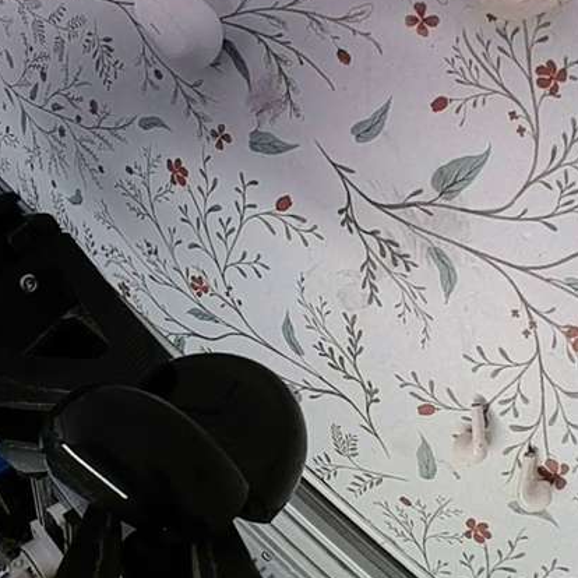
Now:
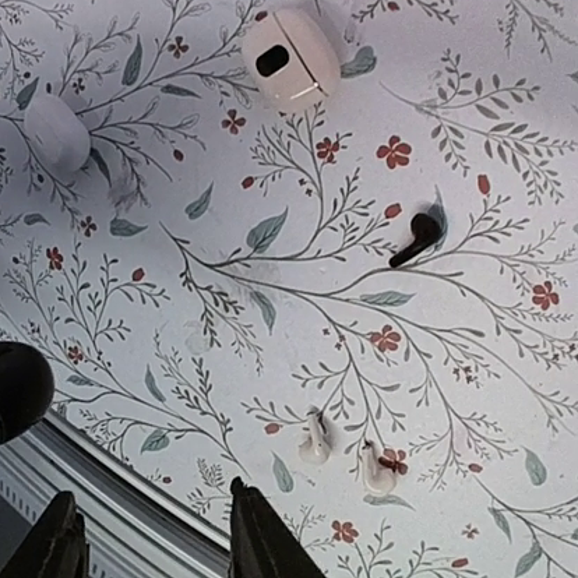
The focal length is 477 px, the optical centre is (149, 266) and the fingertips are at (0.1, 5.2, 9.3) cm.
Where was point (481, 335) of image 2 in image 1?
out of view
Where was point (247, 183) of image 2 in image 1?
[439, 105]
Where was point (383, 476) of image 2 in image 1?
[539, 488]
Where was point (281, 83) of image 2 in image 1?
out of view
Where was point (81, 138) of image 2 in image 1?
[211, 27]
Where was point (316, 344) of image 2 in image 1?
[500, 325]
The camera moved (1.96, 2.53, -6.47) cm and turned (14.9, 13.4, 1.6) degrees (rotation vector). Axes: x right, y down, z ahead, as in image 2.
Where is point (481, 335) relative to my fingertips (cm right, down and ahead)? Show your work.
Same point in image 1: out of view, so can't triangulate
Depth ≈ 19.6 cm
Right of the camera ≈ 16.5 cm
Down from the camera ≈ 3.4 cm
From the fingertips = (right, down, depth) − fingertips = (16.5, 3.4, 19.6) − (0.1, 5.2, 9.3) = (16.4, -1.8, 10.3) cm
Is that point where the fingertips would close? no
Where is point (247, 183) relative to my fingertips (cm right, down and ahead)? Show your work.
Same point in image 1: (439, 105)
Lens distortion: too large to triangulate
Depth ≈ 26.3 cm
Right of the camera ≈ 5.5 cm
Down from the camera ≈ -4.7 cm
From the fingertips = (right, down, depth) − fingertips = (5.5, -4.7, 26.3) − (0.1, 5.2, 9.3) = (5.4, -9.9, 17.0) cm
Is that point where the fingertips would close? no
